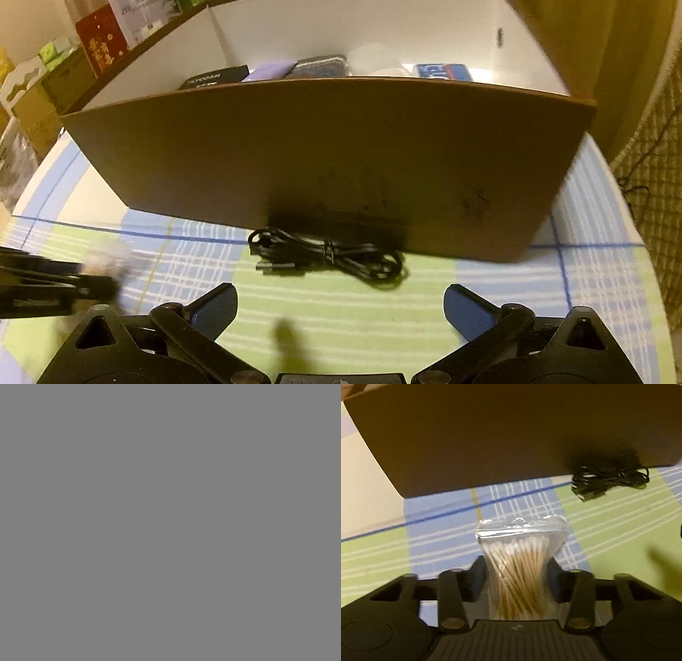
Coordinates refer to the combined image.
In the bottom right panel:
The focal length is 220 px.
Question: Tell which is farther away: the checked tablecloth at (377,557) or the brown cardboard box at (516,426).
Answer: the checked tablecloth

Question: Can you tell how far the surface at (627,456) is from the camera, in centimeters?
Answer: 19.4 centimeters

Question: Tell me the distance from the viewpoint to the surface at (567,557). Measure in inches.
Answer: 6.9 inches

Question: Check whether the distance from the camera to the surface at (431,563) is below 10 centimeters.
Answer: no

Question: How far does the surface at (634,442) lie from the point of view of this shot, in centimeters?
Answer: 17.3 centimeters

